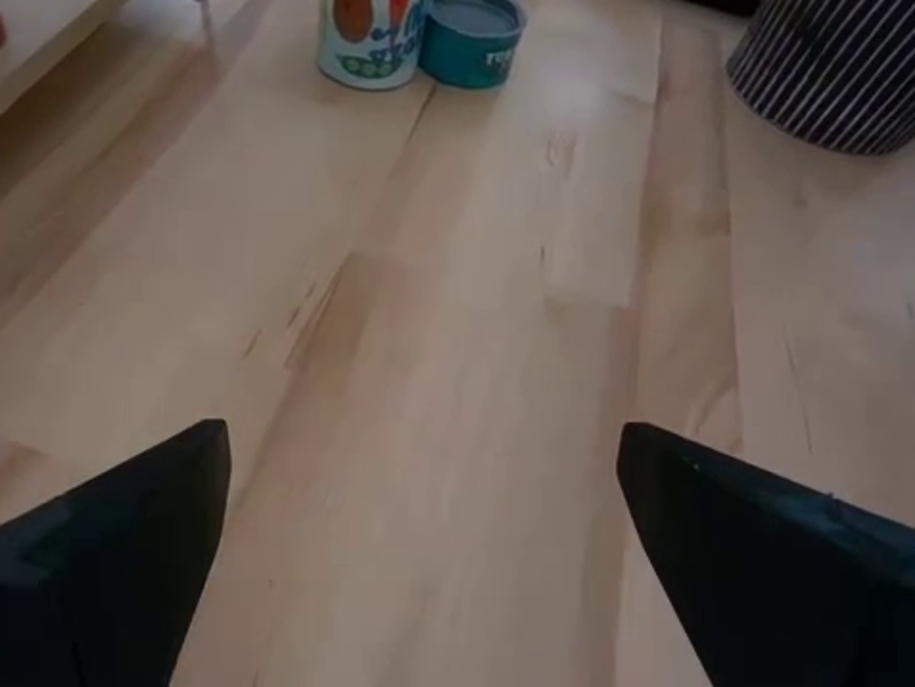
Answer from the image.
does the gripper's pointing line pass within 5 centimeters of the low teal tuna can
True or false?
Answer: False.
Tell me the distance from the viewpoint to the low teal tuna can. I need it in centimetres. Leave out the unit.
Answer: 37
